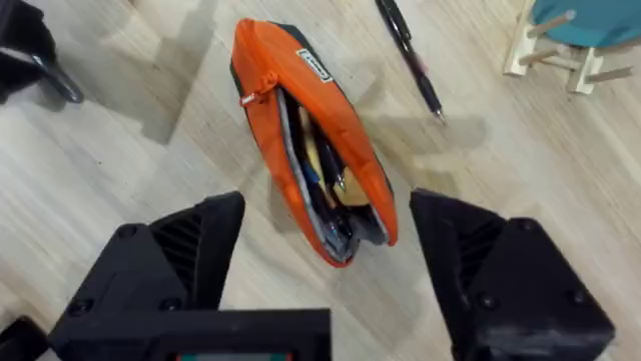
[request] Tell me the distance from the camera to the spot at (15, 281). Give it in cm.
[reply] Measured from the camera, the spot at (15, 281) is 39.7 cm away.
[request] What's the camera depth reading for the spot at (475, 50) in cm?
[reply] Relative to the camera, the spot at (475, 50) sits at a depth of 36.0 cm.
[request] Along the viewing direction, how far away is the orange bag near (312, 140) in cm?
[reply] From where the picture was taken, the orange bag near (312, 140) is about 33.5 cm away.
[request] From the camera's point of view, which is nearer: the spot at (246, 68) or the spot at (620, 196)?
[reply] Between the spot at (246, 68) and the spot at (620, 196), the one more in the foreground is the spot at (246, 68).
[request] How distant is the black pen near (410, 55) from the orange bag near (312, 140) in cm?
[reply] Between the orange bag near (312, 140) and the black pen near (410, 55), the distance is 12.8 cm.
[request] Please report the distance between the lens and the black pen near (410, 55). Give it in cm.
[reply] From the viewpoint of this photo, the black pen near (410, 55) is 35.5 cm away.
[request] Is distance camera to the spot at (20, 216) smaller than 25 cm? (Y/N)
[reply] N.
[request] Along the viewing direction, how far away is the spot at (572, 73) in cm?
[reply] Looking through the camera, the spot at (572, 73) is about 36.0 cm away.
